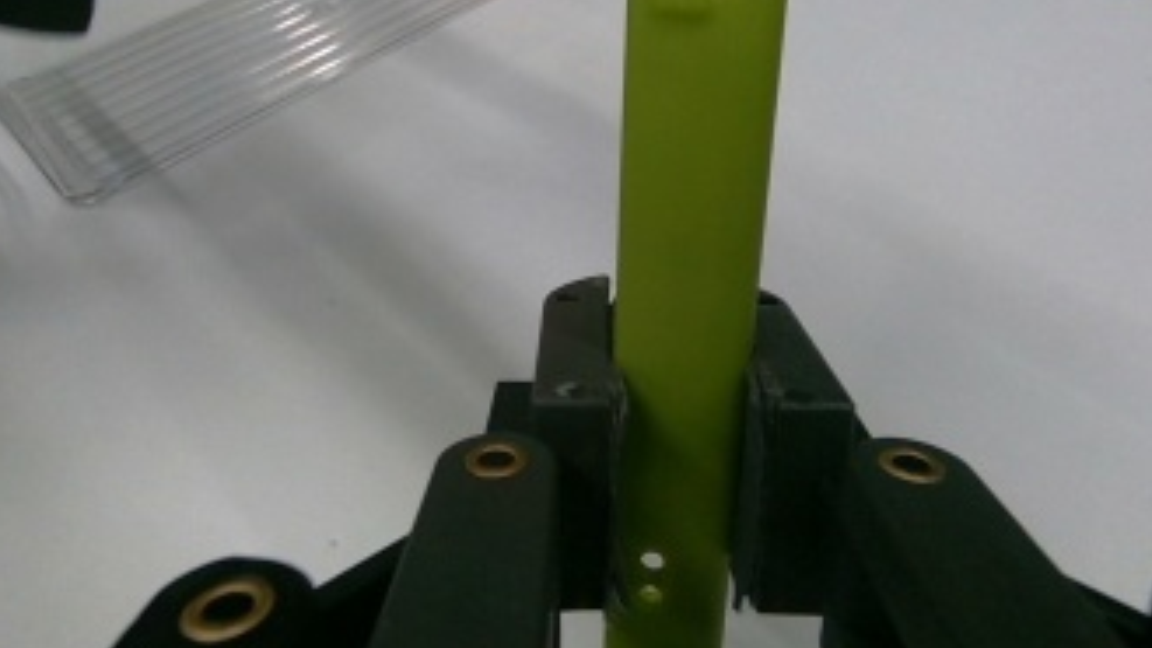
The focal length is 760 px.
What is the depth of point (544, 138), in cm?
26.8
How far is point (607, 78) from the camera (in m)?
0.289
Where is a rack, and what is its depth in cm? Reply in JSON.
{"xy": [264, 36], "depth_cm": 32.1}
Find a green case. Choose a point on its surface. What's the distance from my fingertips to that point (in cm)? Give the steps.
Where the fingertips would meet: pixel (644, 328), depth ~ 11.2 cm
Green case: pixel (709, 127), depth ~ 7.4 cm
Forward = object depth - fingertip depth = 7.4 - 11.2 = -3.8 cm
Right of the fingertips ~ 0.3 cm
Down from the fingertips ~ -2.2 cm
Distance = sqrt(forward**2 + right**2 + down**2) = sqrt((-3.8)**2 + 0.3**2 + (-2.2)**2) = 4.4 cm
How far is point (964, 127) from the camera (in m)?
0.261
